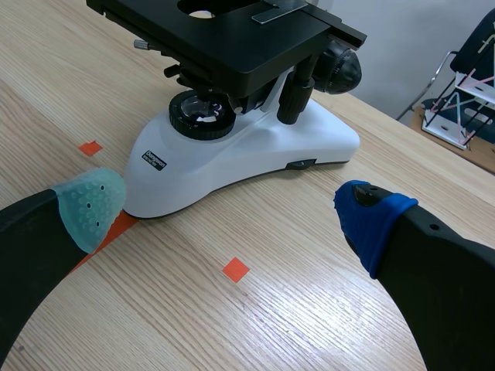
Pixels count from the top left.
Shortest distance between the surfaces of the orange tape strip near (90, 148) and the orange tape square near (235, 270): 7.6in
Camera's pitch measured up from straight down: 41°
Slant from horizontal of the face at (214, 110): 13°
